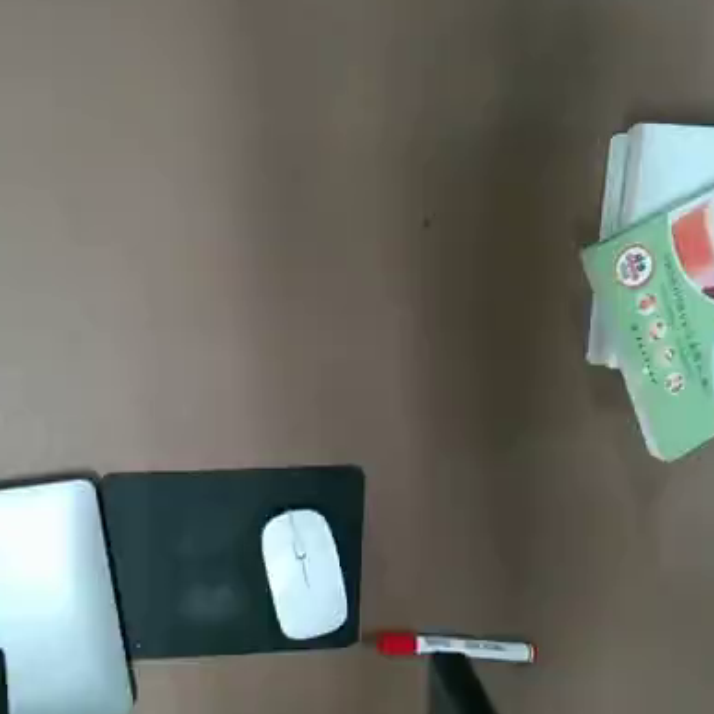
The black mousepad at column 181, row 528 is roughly 0.199 meters across.
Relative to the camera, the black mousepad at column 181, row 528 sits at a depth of 0.566 meters.
